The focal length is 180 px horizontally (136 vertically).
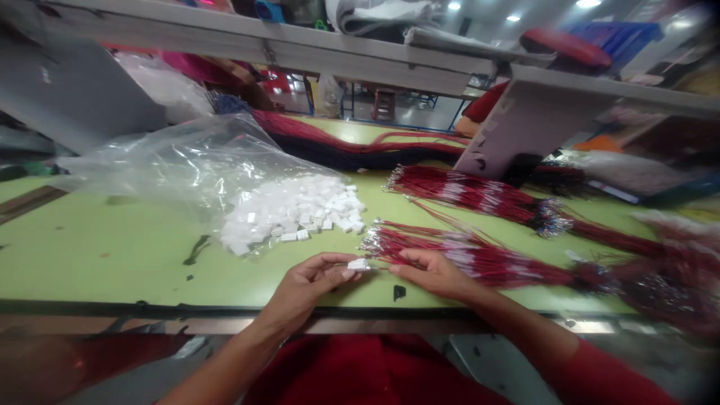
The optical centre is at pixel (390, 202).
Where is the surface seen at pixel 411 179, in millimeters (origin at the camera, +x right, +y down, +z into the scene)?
(63, -89, 528)

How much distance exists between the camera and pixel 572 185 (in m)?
0.67

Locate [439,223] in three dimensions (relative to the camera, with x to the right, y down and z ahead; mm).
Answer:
(123, 70, 441)

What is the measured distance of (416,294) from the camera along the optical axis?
309 millimetres

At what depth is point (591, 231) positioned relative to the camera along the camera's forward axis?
451mm

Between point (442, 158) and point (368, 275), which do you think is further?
point (442, 158)

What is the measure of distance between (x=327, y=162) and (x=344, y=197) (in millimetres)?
215

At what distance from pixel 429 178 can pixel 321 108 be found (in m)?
2.02

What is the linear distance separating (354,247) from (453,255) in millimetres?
195

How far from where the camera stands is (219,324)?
0.843ft

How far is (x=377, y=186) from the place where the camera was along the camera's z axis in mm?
514

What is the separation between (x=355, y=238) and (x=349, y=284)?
11.2 centimetres

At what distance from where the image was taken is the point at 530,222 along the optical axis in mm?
461

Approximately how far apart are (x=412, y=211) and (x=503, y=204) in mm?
248

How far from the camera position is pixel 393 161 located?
1.951 ft

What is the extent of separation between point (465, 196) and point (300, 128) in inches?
28.54

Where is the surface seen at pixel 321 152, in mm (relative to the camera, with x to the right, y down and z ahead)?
(-221, -214, 580)

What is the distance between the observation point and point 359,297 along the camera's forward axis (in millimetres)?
293

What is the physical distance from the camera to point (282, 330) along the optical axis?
0.667ft
